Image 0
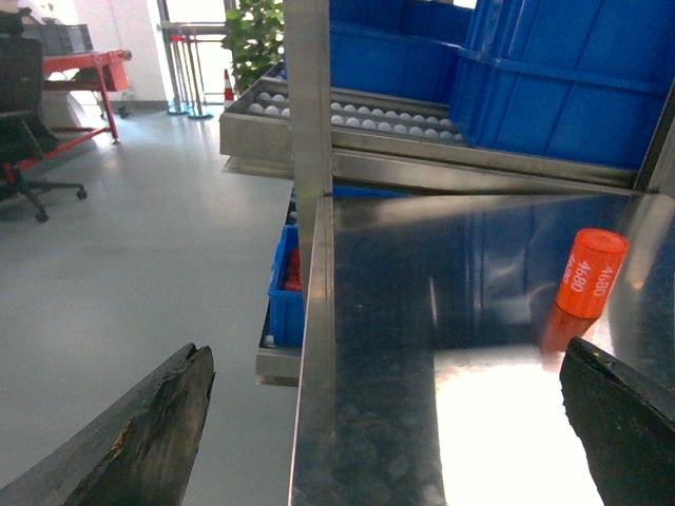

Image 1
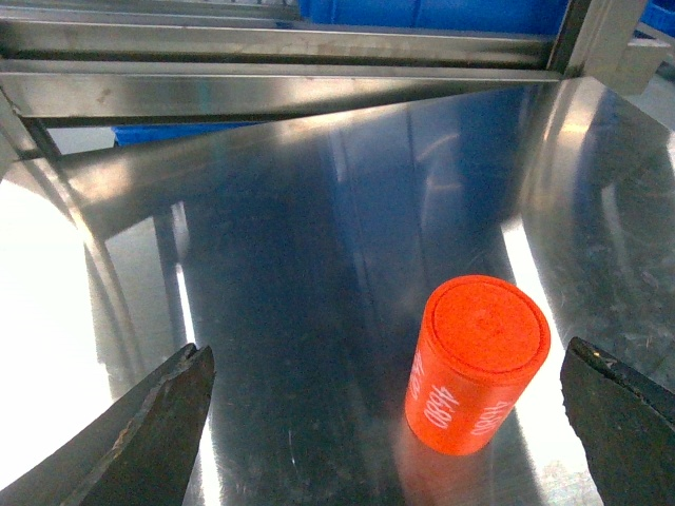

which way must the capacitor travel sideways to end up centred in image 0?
Left

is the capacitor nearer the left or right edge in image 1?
Right

